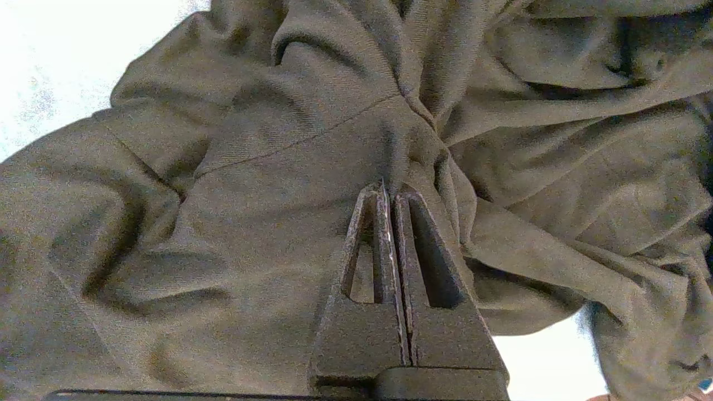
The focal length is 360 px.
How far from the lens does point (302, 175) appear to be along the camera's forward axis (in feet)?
0.419

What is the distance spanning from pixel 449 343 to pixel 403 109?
0.074 m

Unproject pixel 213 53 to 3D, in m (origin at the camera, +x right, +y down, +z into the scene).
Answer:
(-0.060, -0.061, 0.150)

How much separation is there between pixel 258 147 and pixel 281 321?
6.6 centimetres

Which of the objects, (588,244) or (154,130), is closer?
(154,130)

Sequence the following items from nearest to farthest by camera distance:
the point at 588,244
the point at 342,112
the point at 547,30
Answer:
the point at 342,112, the point at 547,30, the point at 588,244

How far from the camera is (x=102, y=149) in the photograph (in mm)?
131

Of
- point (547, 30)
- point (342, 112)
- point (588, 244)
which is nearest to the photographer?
point (342, 112)

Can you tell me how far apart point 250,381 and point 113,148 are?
10.2 cm

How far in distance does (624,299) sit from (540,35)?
0.148 m

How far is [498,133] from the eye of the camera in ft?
0.609

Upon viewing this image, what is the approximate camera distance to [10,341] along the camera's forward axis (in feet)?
0.429

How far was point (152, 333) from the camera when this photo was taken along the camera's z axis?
0.125m

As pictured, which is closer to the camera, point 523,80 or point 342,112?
point 342,112

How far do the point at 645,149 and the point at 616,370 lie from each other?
0.155m

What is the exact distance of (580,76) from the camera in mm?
164

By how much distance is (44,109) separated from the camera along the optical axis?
0.473 ft

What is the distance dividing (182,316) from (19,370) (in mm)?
62

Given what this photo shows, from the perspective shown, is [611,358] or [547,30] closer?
[547,30]

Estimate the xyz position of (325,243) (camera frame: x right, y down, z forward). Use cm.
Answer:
(-1.2, 1.5, 13.2)

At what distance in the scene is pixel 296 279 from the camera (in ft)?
0.436

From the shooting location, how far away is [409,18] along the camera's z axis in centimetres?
11.2

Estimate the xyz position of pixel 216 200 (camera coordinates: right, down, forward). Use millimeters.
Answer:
(-50, 0, 128)
